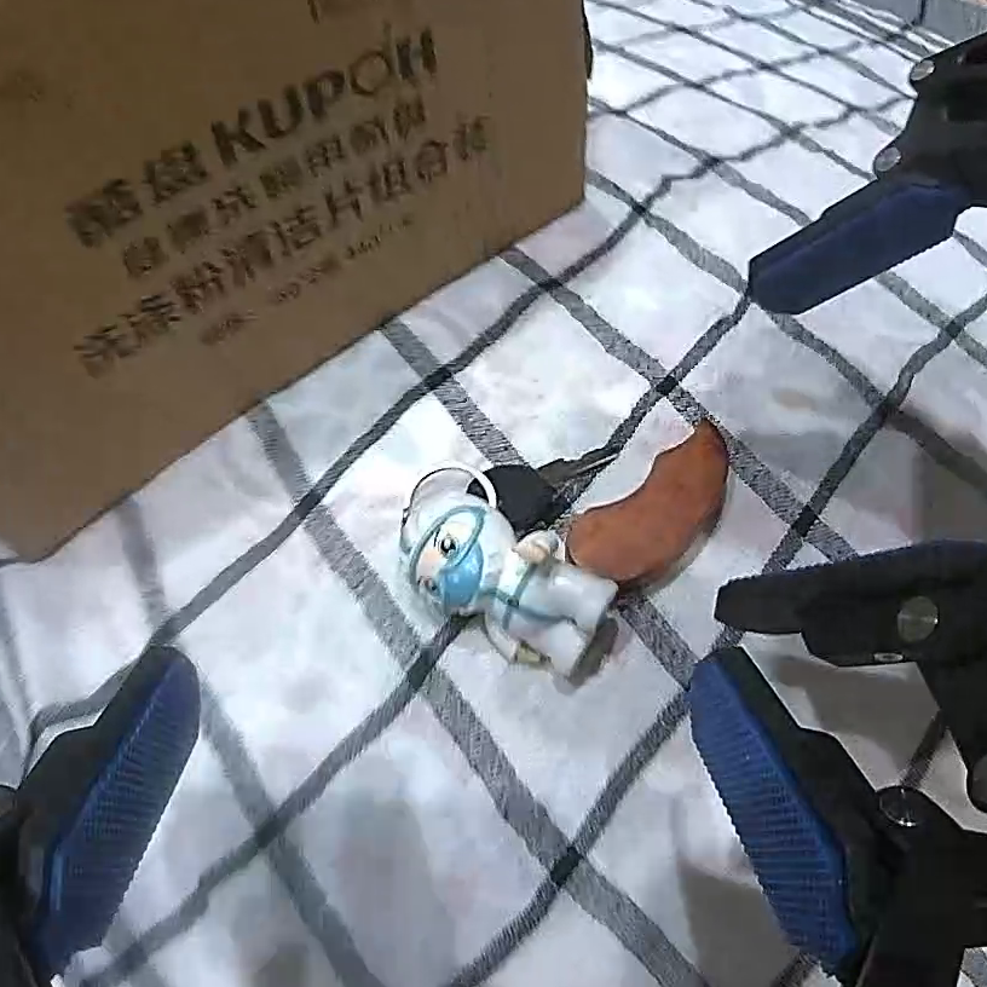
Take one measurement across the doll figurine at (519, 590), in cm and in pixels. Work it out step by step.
Real span ≈ 5.1 cm
Opposite edges: (410, 500), (586, 645)
Apparent span = √((586 − 410)² + (645 − 500)²) = 228 px
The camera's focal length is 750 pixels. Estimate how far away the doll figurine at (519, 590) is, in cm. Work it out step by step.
Depth = focal length × real span ÷ apparent span = 750 × 5.1 ÷ 228 = 16.8 cm
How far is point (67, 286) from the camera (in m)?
0.155
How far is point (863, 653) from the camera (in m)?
0.099
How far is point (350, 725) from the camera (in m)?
0.164
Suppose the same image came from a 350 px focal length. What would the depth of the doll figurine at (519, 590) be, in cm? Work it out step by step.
Depth = focal length × real span ÷ apparent span = 350 × 5.1 ÷ 228 = 7.8 cm
